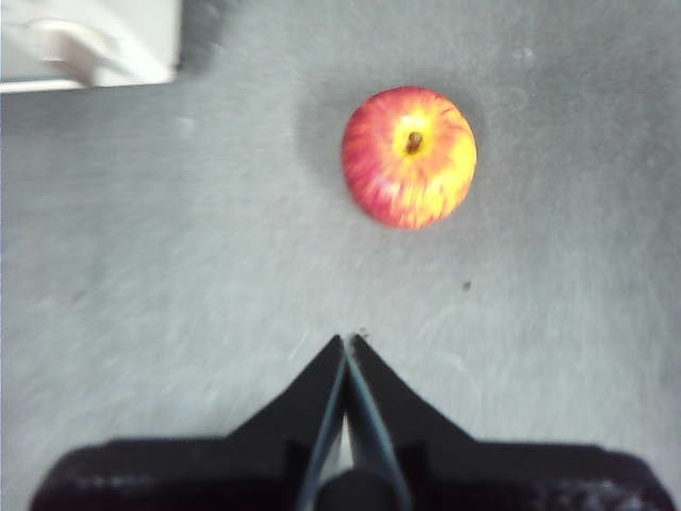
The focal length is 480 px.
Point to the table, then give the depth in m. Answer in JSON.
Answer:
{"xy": [161, 267], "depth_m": 0.309}

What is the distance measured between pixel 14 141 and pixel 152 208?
0.365 feet

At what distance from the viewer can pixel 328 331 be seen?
11.67 inches

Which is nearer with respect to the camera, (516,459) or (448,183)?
(516,459)

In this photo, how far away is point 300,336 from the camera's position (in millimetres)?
297

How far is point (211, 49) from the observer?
32.5cm

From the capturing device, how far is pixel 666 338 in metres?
0.280

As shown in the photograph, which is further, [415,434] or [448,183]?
[448,183]

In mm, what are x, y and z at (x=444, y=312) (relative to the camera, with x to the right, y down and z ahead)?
(58, 36, 292)

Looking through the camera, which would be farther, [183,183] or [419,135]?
[183,183]

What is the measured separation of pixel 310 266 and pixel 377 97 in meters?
0.110

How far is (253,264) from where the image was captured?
1.000ft

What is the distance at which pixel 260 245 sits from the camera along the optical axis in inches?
12.05

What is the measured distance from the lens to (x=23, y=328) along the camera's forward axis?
0.311 metres

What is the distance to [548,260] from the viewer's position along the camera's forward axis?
290 millimetres

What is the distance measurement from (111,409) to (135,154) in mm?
164

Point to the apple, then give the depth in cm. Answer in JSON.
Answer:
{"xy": [410, 159], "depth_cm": 24.3}

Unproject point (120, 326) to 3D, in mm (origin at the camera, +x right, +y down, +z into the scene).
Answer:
(-145, 46, 306)

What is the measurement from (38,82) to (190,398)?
0.214 metres
